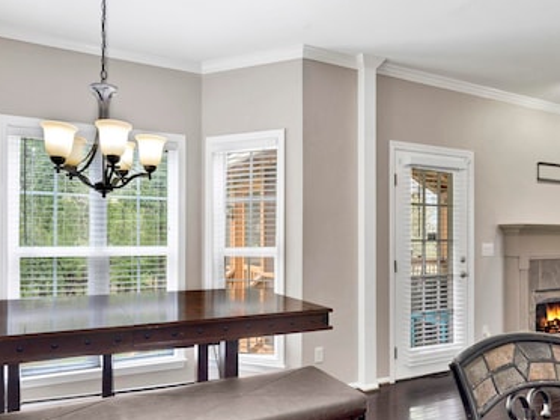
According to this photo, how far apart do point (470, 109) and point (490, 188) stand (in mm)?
828

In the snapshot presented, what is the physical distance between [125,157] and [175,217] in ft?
4.66

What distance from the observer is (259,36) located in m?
3.48

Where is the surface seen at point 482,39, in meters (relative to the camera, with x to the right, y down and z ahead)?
(1.56, -1.30, 3.52)

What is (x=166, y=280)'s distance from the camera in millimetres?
3760

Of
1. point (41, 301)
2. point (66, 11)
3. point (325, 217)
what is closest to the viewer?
point (41, 301)

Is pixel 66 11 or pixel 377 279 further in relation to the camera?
pixel 377 279

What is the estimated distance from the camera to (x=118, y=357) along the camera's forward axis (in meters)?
3.52

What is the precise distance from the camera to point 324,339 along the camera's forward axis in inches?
140

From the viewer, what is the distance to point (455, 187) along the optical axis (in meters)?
4.37

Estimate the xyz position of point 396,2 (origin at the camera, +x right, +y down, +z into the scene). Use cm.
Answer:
(76, -135, 300)

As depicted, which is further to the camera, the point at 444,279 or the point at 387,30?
the point at 444,279

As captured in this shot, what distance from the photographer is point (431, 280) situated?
4.19 meters

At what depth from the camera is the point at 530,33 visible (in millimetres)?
3432

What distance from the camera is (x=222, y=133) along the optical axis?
3.88 meters

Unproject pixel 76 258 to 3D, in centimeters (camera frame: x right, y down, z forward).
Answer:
(-162, 39, 347)

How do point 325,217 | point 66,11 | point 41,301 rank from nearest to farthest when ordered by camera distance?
point 41,301 < point 66,11 < point 325,217

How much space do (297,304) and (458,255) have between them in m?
2.74

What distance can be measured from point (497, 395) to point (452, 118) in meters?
3.83

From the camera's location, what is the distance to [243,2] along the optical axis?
9.81 feet

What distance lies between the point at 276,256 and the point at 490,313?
242 cm

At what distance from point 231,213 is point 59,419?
2425mm
